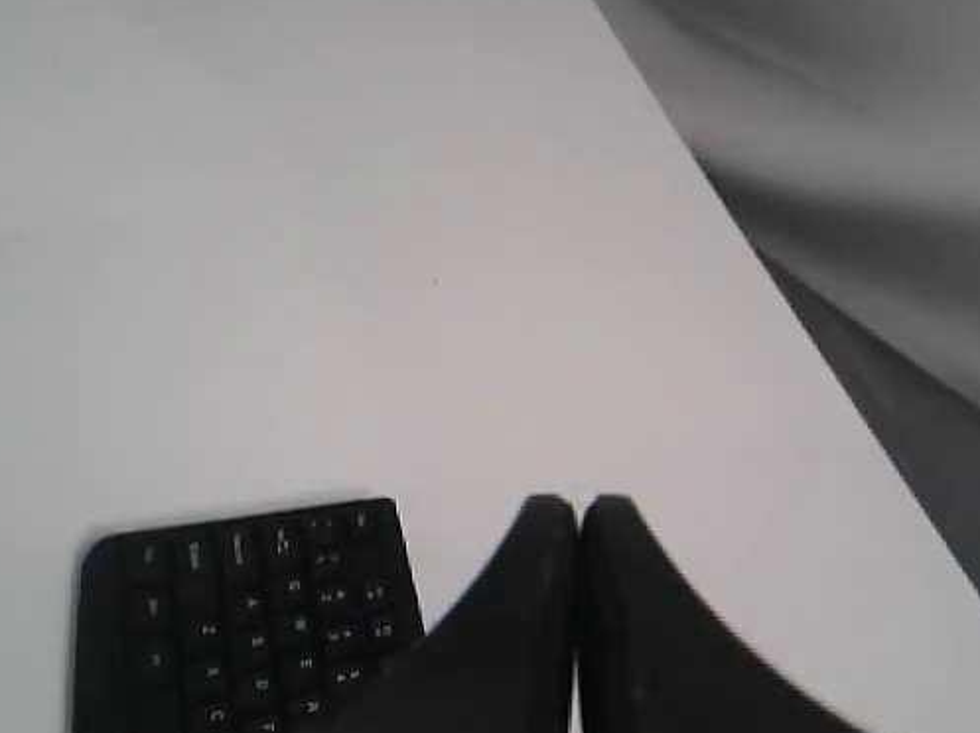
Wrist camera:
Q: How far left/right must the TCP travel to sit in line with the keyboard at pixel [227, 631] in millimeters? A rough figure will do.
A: 149 left
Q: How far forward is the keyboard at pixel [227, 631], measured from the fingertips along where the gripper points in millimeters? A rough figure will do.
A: 264
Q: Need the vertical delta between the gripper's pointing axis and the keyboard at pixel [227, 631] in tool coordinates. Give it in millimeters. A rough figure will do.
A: 197 down
